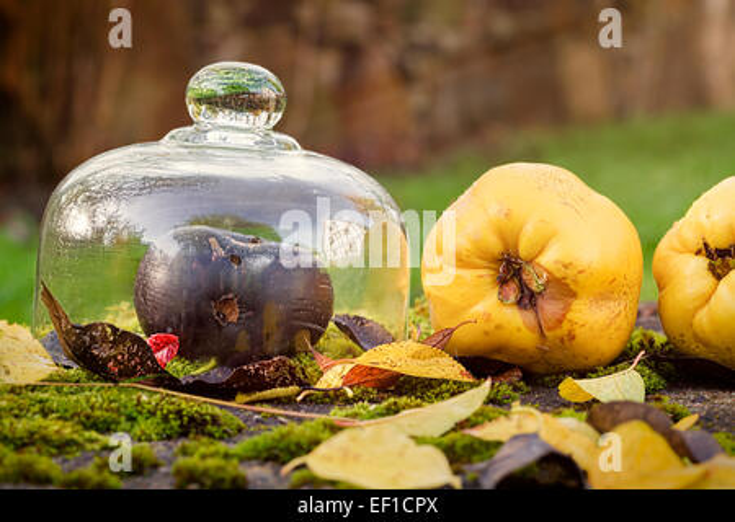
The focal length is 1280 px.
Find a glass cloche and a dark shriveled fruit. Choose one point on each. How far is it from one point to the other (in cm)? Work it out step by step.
Glass cloche: at (222, 232), depth: about 53.5 cm
Dark shriveled fruit: at (231, 296), depth: about 52.5 cm
Difference across the image: about 2.7 cm
Depth difference = 53.5 - 52.5 = 1.0 cm
Straight-line distance = sqrt(difference across the image^2 + depth difference^2) = sqrt(2.7^2 + 1.0^2) = 2.9 cm
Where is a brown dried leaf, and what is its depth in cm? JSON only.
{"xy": [244, 379], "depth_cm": 49.5}
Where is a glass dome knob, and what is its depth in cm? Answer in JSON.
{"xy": [236, 97], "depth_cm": 57.1}
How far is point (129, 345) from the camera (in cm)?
49.7
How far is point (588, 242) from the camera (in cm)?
54.0
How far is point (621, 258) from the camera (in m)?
0.55
